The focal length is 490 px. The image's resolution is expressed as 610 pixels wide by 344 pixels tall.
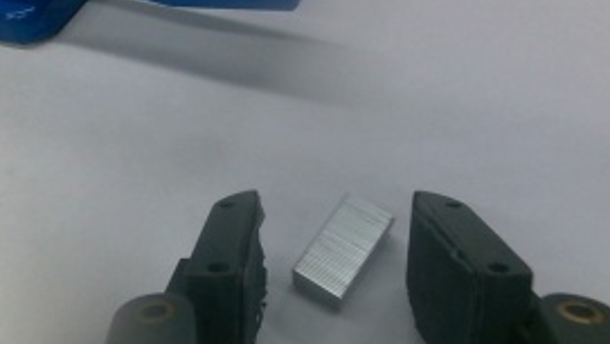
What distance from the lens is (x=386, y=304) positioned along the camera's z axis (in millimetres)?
109

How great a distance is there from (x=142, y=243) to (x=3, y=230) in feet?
0.120

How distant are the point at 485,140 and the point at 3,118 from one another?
13.7cm

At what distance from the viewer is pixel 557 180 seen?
0.128 metres

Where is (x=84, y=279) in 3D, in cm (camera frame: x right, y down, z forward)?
(-5.2, 2.5, 11.2)

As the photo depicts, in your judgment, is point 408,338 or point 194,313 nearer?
point 194,313

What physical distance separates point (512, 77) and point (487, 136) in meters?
0.025

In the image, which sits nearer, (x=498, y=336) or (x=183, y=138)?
(x=498, y=336)

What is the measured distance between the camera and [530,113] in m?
0.141

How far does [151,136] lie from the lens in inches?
5.38

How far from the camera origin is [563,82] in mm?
148

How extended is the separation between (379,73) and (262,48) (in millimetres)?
38

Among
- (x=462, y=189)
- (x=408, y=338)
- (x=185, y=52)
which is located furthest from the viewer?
(x=185, y=52)

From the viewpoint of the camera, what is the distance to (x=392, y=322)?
10.7 centimetres

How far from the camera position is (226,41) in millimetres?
158

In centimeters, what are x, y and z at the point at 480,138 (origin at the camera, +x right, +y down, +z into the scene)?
(4.8, -0.9, 13.6)

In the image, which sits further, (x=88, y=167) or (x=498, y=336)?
(x=88, y=167)

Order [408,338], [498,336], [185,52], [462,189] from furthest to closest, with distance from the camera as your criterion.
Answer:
[185,52]
[462,189]
[408,338]
[498,336]

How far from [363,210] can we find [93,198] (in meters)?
0.069

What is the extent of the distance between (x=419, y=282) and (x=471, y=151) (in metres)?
0.059

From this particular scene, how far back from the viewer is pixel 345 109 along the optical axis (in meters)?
0.142

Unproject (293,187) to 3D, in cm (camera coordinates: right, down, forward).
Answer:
(-0.3, 0.4, 12.7)

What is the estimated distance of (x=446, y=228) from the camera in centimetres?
7.8
